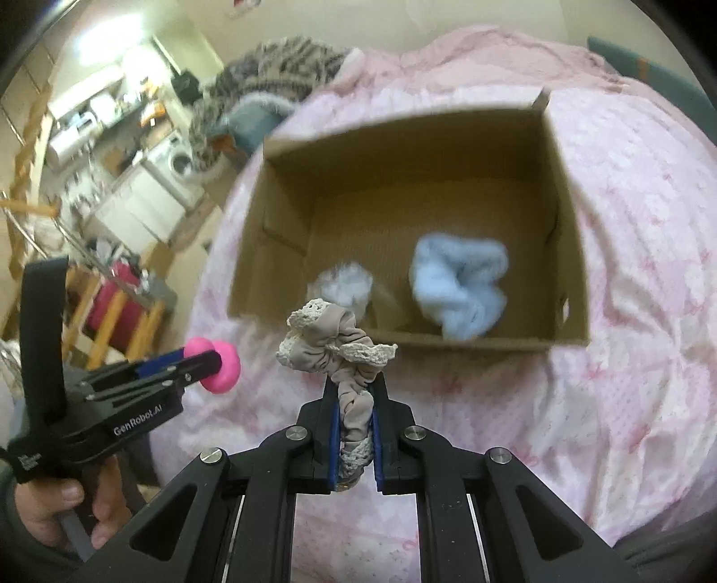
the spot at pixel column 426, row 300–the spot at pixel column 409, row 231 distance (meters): 0.11
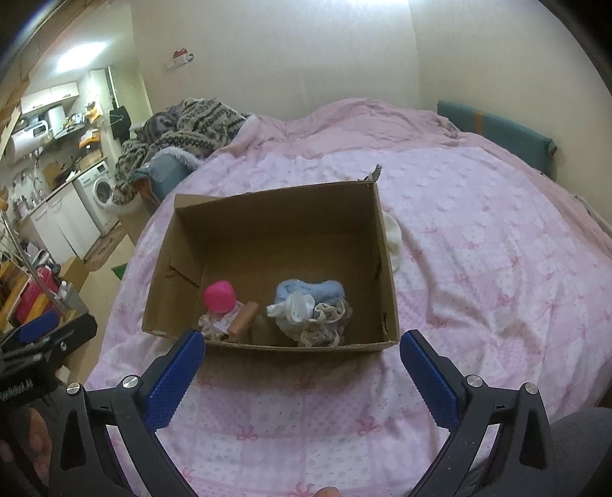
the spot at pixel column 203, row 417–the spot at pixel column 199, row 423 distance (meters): 0.01
